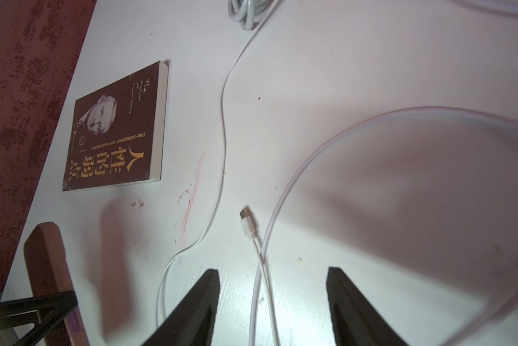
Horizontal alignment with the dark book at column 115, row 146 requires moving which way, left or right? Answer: For the dark book at column 115, row 146, it's left.
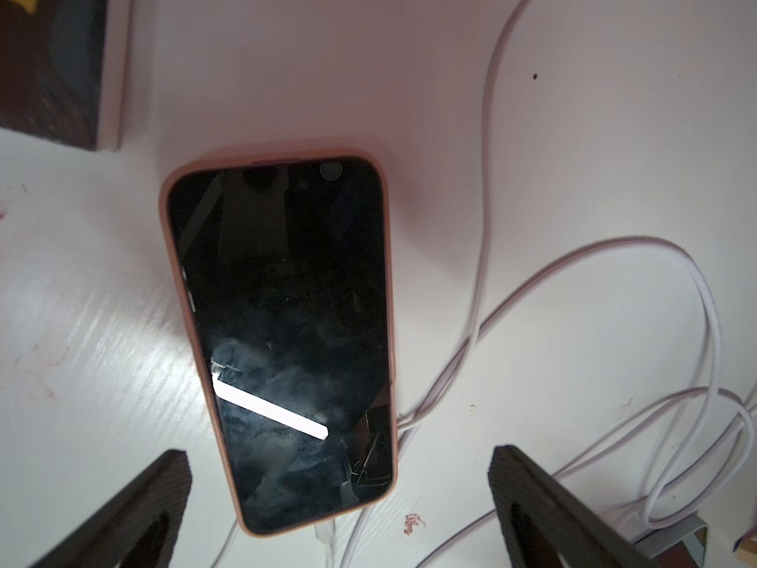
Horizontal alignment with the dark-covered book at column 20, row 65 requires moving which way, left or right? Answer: For the dark-covered book at column 20, row 65, it's left.
